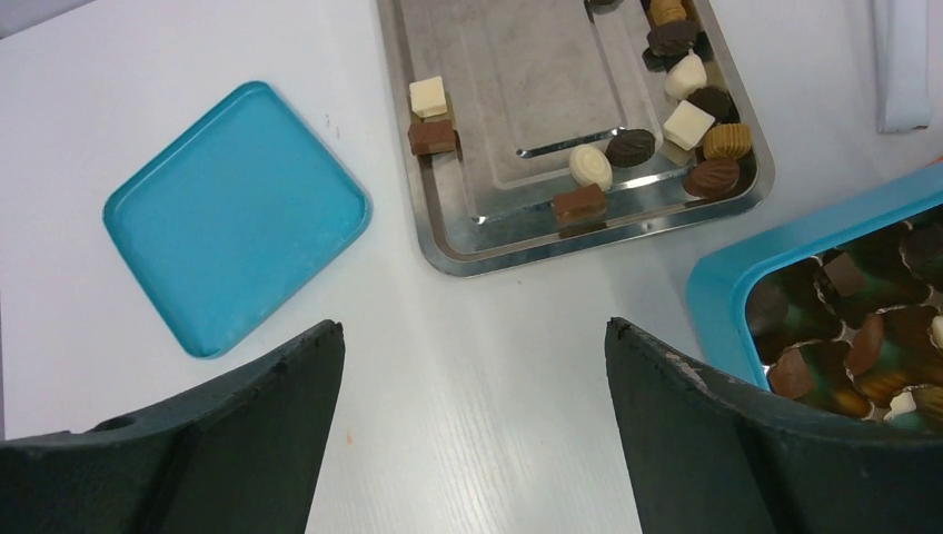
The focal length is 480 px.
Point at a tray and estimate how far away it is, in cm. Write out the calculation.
Position in the image: (237, 214)
Endpoints: (146, 293), (321, 143)
Apparent span = √((321 - 146)² + (293 - 143)²) = 230 px
True span ≈ 19.0 cm
Distance from the camera = focal length × true span / apparent span = 480 × 19.0 / 230 = 39.7 cm
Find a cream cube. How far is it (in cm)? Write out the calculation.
Position in the image: (427, 91)
Endpoints: (424, 80), (431, 116)
Apparent span = √((431 - 424)² + (116 - 80)²) = 37 px
True span ≈ 3.0 cm
Distance from the camera = focal length × true span / apparent span = 480 × 3.0 / 37 = 38.9 cm
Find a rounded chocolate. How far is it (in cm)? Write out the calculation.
Position in the image: (629, 150)
Endpoints: (607, 148), (654, 148)
Apparent span = 654 - 607 = 47 px
True span ≈ 3.4 cm
Distance from the camera = focal length × true span / apparent span = 480 × 3.4 / 47 = 34.7 cm
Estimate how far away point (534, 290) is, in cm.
34.9
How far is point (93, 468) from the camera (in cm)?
5.2
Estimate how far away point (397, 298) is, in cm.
36.3
